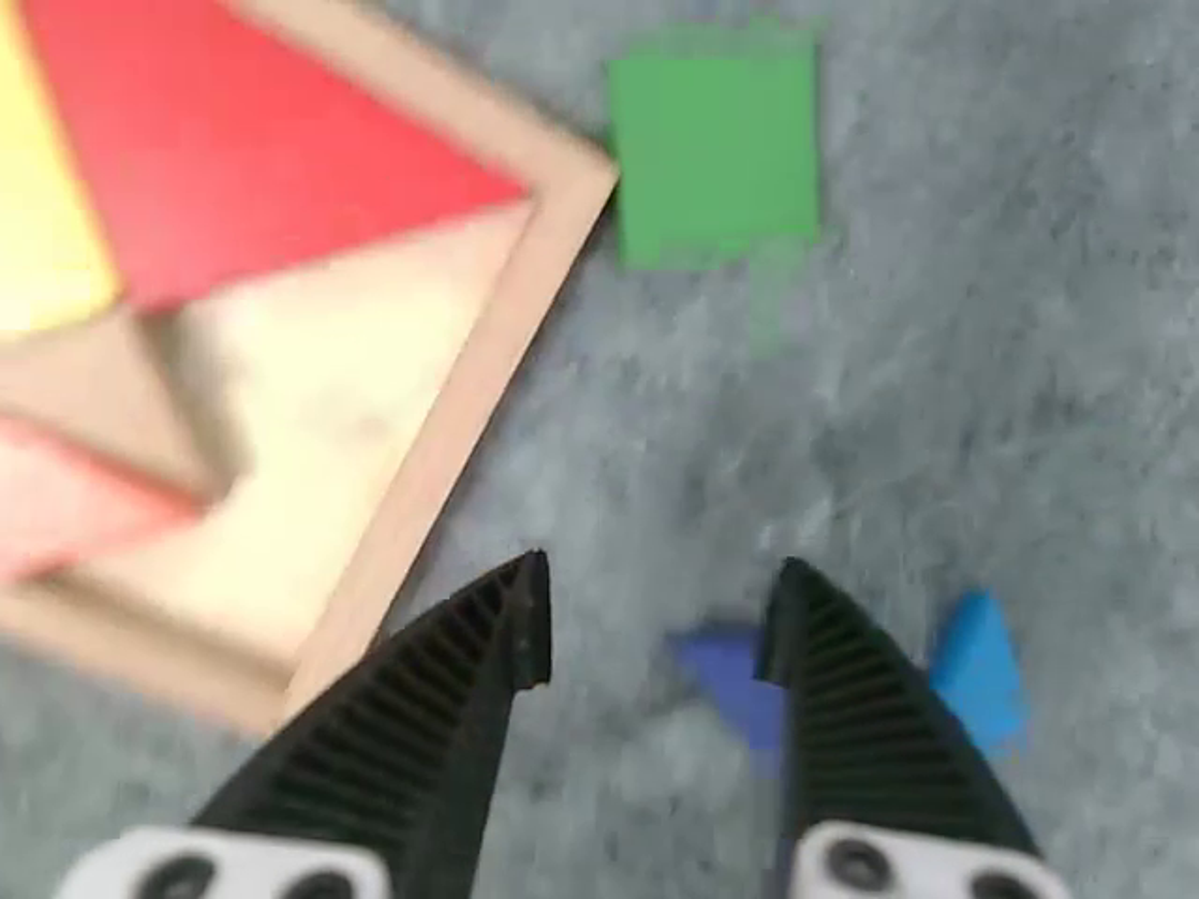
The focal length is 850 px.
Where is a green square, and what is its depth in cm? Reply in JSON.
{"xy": [718, 148], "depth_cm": 15.1}
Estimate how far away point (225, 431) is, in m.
0.156
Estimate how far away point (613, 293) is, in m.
0.163
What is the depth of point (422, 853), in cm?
7.9
